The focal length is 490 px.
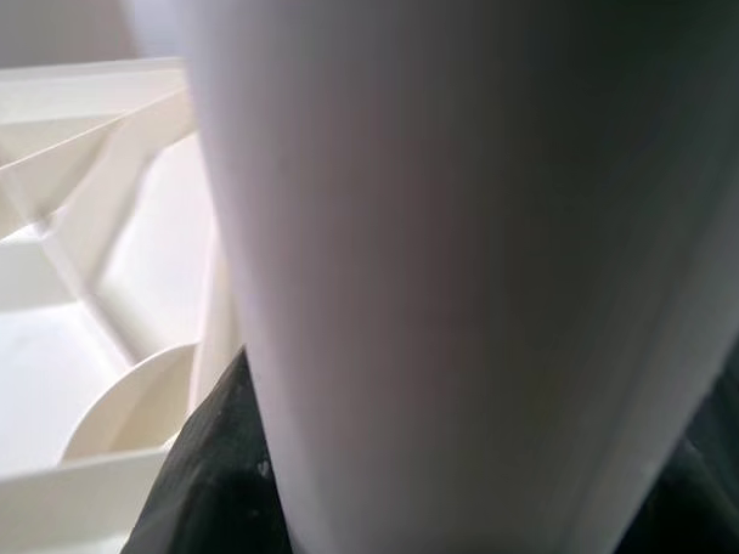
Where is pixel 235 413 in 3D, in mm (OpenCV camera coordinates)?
(-18, 19, 67)

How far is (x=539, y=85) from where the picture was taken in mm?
42

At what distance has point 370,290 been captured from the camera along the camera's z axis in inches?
2.03

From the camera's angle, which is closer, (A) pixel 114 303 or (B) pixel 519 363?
(B) pixel 519 363

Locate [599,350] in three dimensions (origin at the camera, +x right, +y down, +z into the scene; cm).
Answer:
(2.6, 0.8, 5.6)

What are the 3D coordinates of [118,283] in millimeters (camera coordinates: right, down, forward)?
(-114, 3, 221)

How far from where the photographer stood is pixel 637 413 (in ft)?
0.208

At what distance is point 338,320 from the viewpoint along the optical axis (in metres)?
0.055

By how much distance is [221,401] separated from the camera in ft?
0.227

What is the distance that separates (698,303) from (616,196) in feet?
0.080

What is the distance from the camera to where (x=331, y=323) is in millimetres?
56

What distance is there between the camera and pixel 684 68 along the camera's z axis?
0.146 ft

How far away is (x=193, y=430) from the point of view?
67 millimetres

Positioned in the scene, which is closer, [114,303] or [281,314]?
[281,314]

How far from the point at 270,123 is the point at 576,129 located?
0.097ft

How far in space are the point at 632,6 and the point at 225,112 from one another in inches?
1.76

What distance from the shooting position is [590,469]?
0.062m

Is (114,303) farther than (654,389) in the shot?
Yes
